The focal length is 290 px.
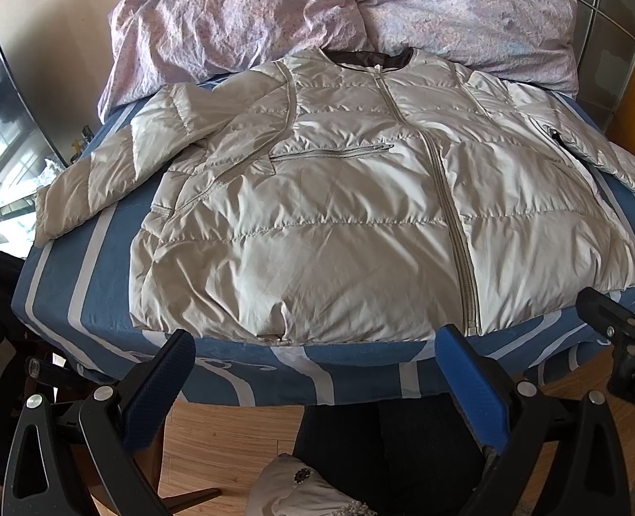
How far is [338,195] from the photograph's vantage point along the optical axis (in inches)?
9.34

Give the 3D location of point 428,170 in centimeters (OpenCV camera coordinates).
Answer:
(10.4, -8.0, 24.8)

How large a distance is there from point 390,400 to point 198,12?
0.807m

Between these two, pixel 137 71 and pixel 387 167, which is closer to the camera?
pixel 387 167

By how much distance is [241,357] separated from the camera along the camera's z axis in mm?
252

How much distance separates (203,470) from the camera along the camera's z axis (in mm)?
759

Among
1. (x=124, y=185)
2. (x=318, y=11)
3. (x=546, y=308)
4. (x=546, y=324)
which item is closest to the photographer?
(x=546, y=308)

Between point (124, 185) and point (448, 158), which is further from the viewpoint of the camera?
point (124, 185)

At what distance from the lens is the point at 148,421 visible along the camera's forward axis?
6.6 centimetres

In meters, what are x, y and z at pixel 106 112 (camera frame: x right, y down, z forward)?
(-0.504, -0.340, 0.490)

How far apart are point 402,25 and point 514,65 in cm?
27.0

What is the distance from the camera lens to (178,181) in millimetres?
290

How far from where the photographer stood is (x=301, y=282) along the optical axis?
0.631ft

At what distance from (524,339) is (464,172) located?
7.91 inches

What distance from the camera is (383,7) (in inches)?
16.35

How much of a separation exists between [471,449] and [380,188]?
0.382 metres

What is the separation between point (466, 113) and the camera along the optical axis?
0.323m

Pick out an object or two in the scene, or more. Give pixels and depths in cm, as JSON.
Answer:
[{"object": "hem", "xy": [364, 336], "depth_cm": 19.3}, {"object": "zip", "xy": [449, 204], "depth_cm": 23.8}, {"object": "duvet", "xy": [317, 11], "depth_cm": 41.0}, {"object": "bed", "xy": [82, 270], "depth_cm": 28.0}, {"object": "jacket", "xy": [341, 204], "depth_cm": 23.4}]
